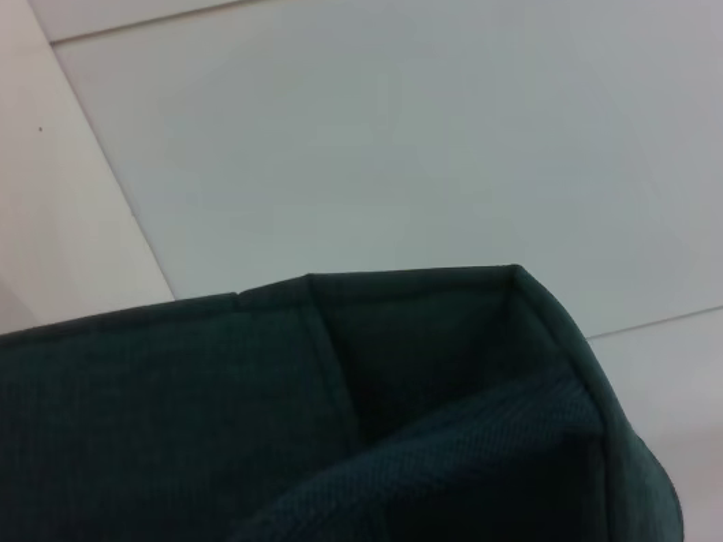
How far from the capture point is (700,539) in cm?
113.0

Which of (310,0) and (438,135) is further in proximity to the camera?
(438,135)

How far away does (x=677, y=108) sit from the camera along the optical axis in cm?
53.1

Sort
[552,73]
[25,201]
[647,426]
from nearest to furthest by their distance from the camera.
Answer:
[25,201] < [552,73] < [647,426]

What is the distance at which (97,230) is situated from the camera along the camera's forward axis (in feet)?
1.414

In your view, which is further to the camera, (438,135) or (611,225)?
(611,225)

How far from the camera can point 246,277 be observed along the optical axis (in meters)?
0.575

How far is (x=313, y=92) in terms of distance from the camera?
46.8cm

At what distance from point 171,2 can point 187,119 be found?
72 millimetres

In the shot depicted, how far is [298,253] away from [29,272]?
0.845 ft

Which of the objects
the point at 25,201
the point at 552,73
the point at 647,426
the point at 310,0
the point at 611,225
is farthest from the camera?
the point at 647,426

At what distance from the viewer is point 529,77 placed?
489 millimetres

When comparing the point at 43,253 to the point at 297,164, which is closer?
the point at 43,253

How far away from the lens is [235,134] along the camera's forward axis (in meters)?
0.480

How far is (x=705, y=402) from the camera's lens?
32.83 inches

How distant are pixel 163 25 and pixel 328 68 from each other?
0.091 m

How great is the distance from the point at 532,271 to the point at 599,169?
10.0 centimetres

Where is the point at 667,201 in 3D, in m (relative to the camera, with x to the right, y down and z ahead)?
(0.216, -0.049, 0.595)

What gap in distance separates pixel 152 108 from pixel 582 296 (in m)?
0.371

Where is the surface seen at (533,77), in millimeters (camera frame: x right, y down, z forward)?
(100, -113, 489)

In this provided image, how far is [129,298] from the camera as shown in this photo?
46.6 cm

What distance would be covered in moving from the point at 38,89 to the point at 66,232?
0.223 feet

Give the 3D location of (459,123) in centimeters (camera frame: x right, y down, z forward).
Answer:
(5.9, -8.9, 50.4)
